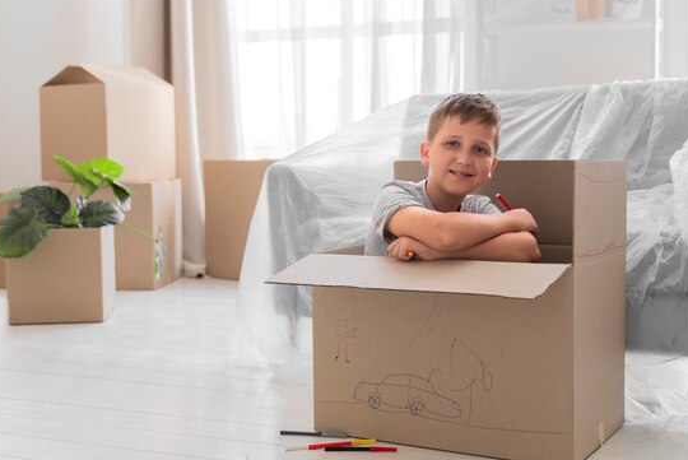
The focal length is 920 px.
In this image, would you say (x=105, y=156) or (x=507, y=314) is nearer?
(x=507, y=314)

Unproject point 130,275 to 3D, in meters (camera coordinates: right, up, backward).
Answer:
(-0.78, -0.17, -3.36)

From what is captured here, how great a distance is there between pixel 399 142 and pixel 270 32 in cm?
159

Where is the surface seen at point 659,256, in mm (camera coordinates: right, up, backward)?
(596, -51, -1728)

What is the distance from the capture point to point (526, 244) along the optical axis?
4.78 ft

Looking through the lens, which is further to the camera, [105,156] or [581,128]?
[105,156]

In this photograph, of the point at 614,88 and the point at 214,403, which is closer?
the point at 214,403

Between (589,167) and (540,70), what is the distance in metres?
1.91

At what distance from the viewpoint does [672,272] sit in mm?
1701

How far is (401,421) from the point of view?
1.52 meters

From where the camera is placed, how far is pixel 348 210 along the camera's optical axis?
6.93 feet

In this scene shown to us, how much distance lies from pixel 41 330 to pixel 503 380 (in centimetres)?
161

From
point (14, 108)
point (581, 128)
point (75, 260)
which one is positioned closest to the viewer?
point (581, 128)

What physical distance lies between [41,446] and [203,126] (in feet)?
7.95

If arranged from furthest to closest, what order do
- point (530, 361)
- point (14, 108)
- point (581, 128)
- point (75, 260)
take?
1. point (14, 108)
2. point (75, 260)
3. point (581, 128)
4. point (530, 361)

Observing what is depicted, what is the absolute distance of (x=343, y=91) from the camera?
356cm

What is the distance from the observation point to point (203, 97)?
3.84m

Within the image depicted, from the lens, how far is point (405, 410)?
1.51 metres

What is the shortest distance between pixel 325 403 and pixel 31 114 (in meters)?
2.80

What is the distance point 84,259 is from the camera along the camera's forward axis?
8.72 ft

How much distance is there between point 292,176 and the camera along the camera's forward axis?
7.06ft

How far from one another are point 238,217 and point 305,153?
4.46 ft

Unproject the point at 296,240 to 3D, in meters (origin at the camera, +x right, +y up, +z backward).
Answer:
(-0.11, -0.02, -2.13)
